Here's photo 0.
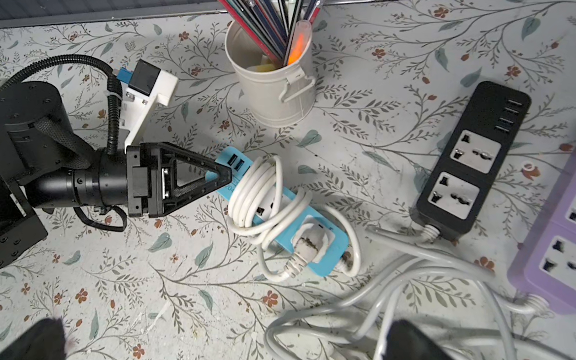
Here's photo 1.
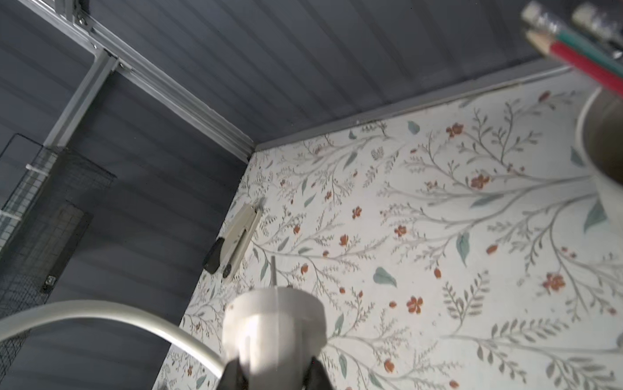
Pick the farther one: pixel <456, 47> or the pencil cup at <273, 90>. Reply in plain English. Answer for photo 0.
It would be pixel <456, 47>.
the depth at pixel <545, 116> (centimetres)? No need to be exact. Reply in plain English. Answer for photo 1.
Approximately 30 centimeters.
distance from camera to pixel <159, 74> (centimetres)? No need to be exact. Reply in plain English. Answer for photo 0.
Its depth is about 32 centimeters.
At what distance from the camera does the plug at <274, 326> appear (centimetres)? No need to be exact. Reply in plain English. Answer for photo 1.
8 centimeters, roughly.
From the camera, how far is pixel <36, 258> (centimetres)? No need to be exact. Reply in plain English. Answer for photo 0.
Roughly 42 centimeters from the viewpoint.
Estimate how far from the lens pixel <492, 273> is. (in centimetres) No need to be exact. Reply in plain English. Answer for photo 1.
The depth is 27 centimeters.
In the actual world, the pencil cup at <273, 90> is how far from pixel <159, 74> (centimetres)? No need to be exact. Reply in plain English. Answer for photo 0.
They're about 12 centimeters apart.
